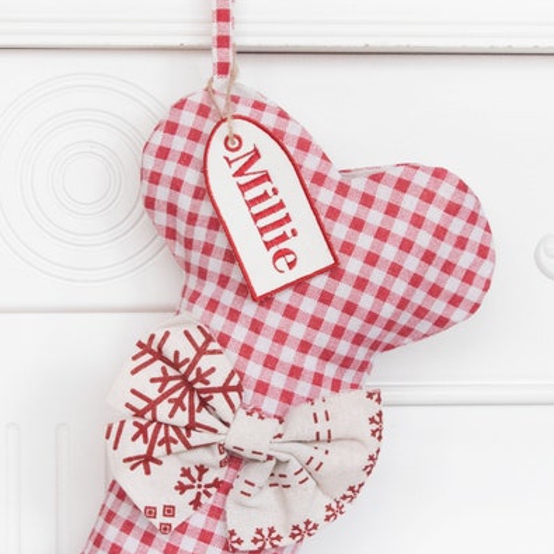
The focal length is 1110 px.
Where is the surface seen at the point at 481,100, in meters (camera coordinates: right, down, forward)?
(0.15, -0.13, 0.86)

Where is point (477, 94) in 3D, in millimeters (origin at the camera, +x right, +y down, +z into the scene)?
(151, -137, 857)

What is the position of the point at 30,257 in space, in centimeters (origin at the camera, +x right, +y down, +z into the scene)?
(-18, -1, 81)

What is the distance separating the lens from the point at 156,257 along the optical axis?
82 centimetres

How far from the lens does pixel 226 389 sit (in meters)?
0.74

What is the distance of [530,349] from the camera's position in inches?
33.9

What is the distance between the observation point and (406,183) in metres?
0.77

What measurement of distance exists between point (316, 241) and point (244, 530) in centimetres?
20

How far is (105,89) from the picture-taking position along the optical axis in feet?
2.70

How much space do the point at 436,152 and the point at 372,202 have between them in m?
0.11

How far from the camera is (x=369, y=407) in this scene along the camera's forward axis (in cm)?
77

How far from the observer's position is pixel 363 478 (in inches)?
30.1

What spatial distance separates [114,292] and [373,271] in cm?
20

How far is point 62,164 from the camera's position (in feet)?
2.69

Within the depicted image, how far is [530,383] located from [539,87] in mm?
225

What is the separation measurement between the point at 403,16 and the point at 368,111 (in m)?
0.07

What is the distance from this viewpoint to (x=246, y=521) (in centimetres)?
75

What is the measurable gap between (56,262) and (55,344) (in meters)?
0.06
